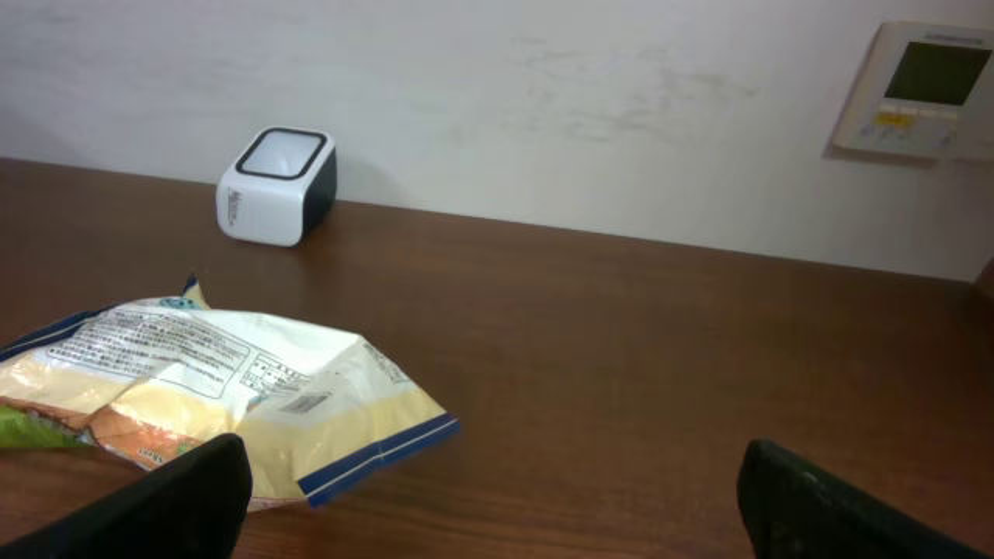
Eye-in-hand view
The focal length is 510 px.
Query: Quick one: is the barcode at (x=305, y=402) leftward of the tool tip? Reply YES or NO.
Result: YES.
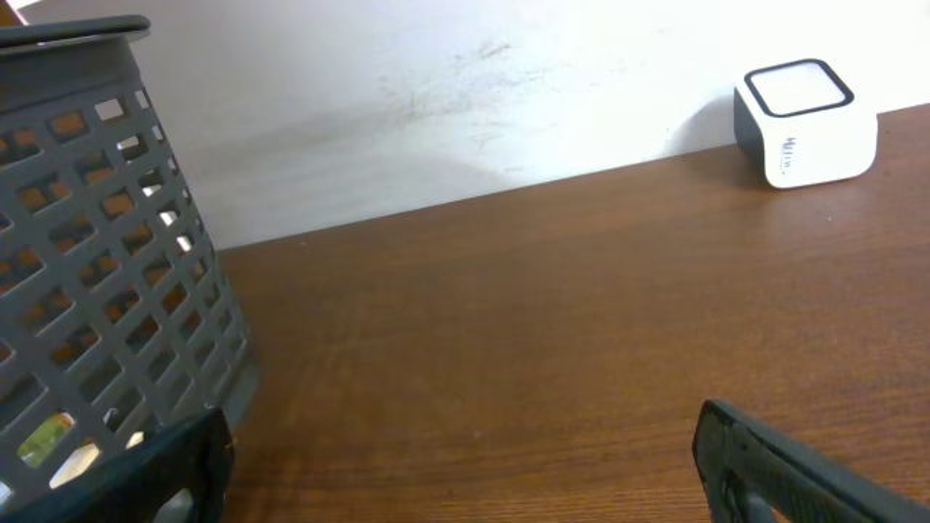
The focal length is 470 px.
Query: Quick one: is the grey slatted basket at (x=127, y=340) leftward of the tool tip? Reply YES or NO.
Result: YES.
